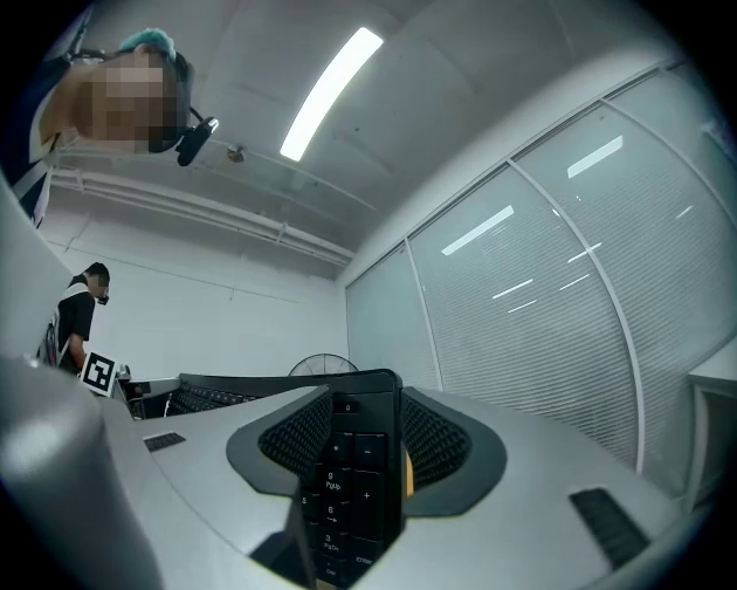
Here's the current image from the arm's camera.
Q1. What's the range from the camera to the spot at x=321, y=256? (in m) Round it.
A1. 2.21 m

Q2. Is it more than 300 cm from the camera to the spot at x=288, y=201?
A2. no

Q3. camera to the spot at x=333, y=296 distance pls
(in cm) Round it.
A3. 245 cm

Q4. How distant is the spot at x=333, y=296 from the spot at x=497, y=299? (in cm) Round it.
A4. 198 cm

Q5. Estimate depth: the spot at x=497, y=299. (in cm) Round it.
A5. 91 cm

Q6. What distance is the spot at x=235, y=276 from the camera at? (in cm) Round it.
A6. 171 cm

